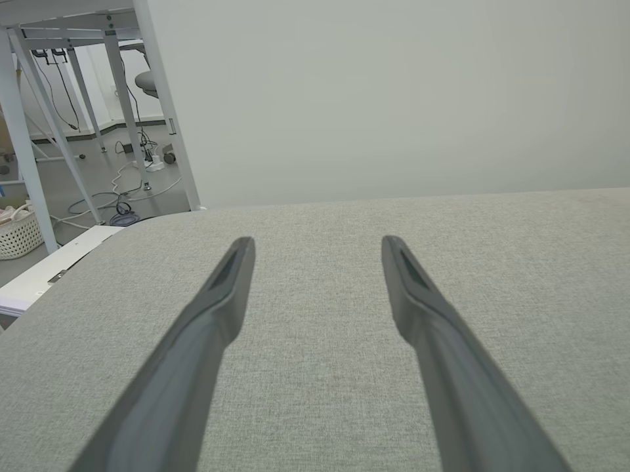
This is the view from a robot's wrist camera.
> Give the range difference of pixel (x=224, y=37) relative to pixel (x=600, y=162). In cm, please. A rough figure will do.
-9 centimeters
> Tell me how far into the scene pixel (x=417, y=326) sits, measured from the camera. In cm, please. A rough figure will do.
8 centimeters
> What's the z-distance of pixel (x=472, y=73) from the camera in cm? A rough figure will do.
59 centimeters
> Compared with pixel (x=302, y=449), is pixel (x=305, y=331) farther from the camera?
yes
